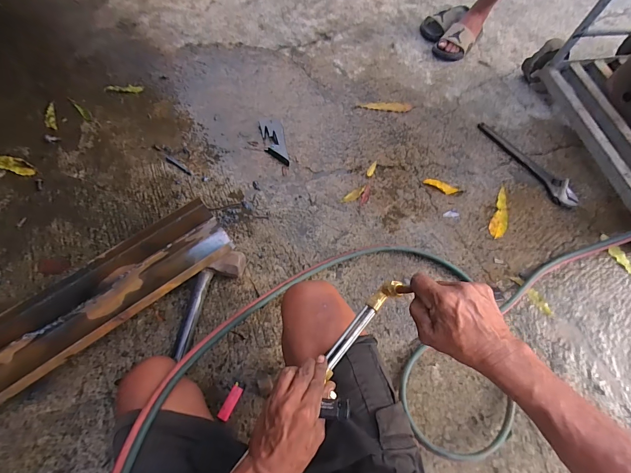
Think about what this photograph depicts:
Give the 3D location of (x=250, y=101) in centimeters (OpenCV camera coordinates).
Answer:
(-20.6, -42.7, 101.9)

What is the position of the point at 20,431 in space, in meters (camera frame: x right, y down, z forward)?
(-0.566, 0.375, 0.618)

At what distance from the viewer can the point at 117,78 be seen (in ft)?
3.291

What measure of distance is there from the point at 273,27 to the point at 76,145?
0.761 m

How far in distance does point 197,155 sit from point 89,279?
0.422 metres

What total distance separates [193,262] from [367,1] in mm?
1198

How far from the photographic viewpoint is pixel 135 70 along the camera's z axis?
102.4 cm

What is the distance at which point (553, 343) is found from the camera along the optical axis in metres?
0.769

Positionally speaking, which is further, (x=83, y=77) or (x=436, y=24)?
(x=436, y=24)

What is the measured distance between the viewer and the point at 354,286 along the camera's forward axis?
79.3 cm

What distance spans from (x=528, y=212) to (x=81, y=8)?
1.597 m

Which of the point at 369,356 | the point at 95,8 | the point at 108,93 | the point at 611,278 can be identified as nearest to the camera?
the point at 369,356

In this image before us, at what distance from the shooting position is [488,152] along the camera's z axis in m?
1.000

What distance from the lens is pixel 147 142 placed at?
918mm

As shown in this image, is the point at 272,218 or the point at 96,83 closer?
the point at 272,218

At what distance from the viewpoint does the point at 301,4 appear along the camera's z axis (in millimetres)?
1212

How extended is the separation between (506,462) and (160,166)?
107.5 centimetres

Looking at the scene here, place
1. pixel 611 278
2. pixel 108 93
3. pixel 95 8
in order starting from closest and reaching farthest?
pixel 611 278 → pixel 108 93 → pixel 95 8

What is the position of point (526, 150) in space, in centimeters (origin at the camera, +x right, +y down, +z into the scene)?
(66.3, -27.1, 100.8)

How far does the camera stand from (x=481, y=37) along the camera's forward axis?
1.214m

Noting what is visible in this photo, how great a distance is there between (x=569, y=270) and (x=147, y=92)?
1.316 meters

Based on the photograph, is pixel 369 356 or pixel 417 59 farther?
pixel 417 59

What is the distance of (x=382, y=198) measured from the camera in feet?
2.976
